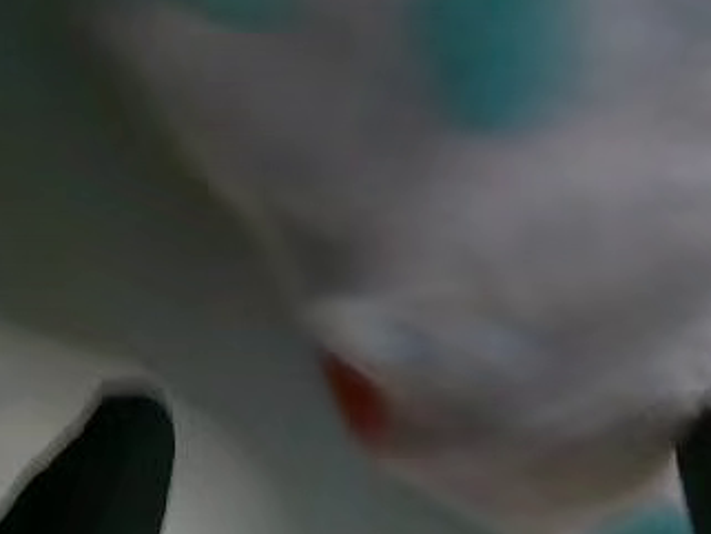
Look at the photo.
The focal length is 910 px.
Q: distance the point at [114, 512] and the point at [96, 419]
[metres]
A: around 0.015 m
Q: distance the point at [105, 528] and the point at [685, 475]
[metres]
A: around 0.064 m
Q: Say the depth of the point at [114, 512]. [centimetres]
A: around 8.4 cm
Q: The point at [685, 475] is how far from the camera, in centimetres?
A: around 10.2 cm
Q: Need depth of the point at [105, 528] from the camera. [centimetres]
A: around 8.1 cm
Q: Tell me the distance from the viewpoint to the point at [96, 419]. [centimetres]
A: around 9.6 cm
